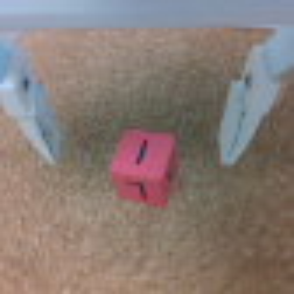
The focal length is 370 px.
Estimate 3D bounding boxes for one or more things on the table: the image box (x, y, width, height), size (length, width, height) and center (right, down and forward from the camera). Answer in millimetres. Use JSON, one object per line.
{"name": "red cube", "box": [108, 130, 70, 76], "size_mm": [36, 36, 36], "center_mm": [0, 15, 244]}

